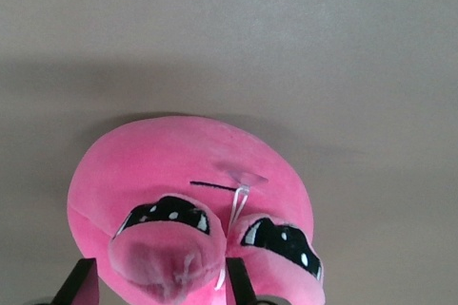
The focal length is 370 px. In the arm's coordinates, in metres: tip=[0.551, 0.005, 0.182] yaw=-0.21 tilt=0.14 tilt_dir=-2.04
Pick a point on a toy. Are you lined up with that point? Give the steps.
Toy: pixel (173, 194)
Going straight down, the gripper lands at: (160, 275)
Offset right in the image ≈ 0.004 m
Offset up in the image ≈ 0.020 m
Image right, in the arm's axes = (cos(yaw), sin(yaw)) = (cos(-0.21), sin(-0.21)) = (0.978, -0.208)
Image up, in the arm's axes = (-sin(yaw), cos(yaw)) = (0.208, 0.978)
Move = offset right × image right + offset up × image up = 0.004 × (0.978, -0.208) + 0.020 × (0.208, 0.978) = (0.008, 0.019) m
Target = tip + move = (0.551, 0.005) + (0.008, 0.019) = (0.559, 0.024) m
Distance to move = √(0.008² + 0.019²) = 0.021 m
Lined up (within 0.02 m)? 0.021 ≥ 0.02, so no
